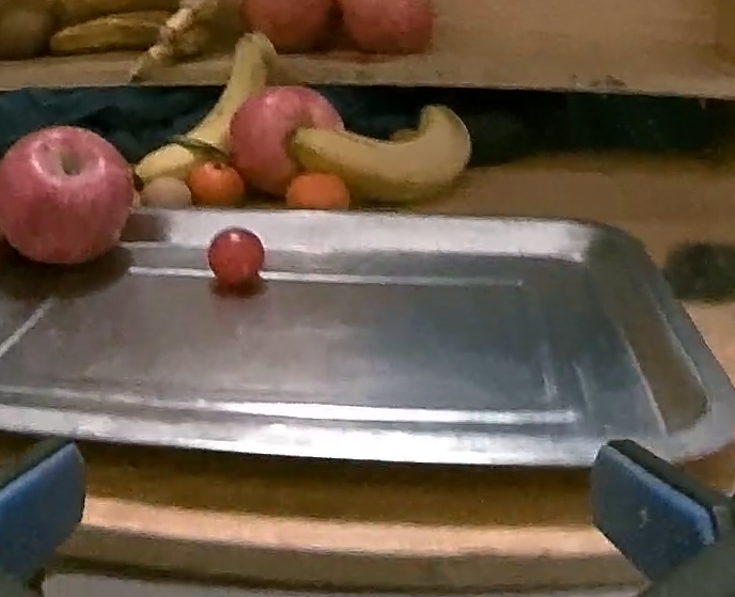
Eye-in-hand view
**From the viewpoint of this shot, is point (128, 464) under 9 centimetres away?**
Nope.

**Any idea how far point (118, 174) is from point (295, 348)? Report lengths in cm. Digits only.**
13.0

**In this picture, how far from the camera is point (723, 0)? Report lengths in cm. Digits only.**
53.3

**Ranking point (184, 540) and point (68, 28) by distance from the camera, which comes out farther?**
point (68, 28)

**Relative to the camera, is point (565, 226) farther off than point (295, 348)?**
Yep.

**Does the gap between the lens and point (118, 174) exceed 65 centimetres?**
Nope.

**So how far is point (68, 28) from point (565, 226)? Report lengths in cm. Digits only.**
42.0

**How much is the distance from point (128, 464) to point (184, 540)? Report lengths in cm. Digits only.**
3.6

